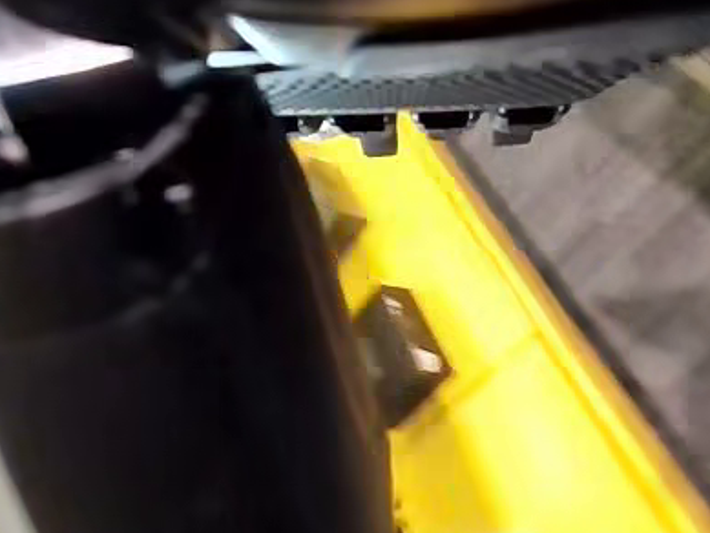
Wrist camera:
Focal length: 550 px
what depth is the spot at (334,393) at It's 6 cm away.
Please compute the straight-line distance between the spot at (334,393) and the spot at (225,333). Roughly 2 cm.
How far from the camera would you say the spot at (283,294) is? 6 cm.
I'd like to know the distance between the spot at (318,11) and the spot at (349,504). Around 6 cm.
